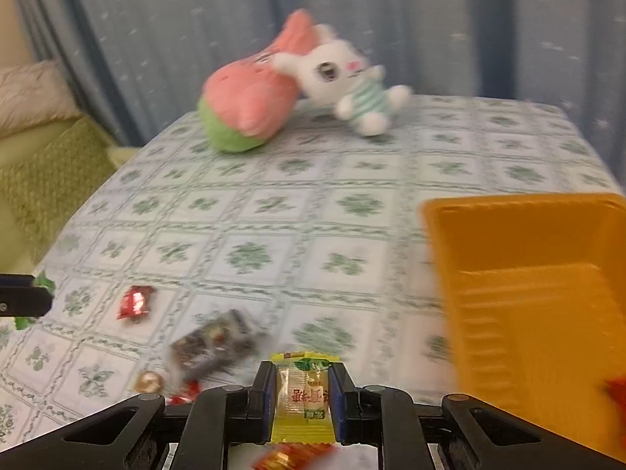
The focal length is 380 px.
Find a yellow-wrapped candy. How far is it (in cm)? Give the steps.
Position in the image: (302, 400)
Edge pixels: (303, 444), (305, 352)
Span in pixels = √((305 - 303)² + (444 - 352)²) = 92 px
Actual span ≈ 3.2 cm
Distance from the camera = focal length · actual span / span in pixels = 380 · 3.2 / 92 = 13.2 cm
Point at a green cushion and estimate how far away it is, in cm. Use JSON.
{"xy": [46, 177], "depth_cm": 103.1}
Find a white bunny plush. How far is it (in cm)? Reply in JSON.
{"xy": [349, 79], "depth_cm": 47.9}
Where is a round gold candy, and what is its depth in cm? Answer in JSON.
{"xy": [148, 381], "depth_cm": 29.2}
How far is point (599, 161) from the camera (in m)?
0.400
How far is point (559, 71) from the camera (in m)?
0.522
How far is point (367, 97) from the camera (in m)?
0.494
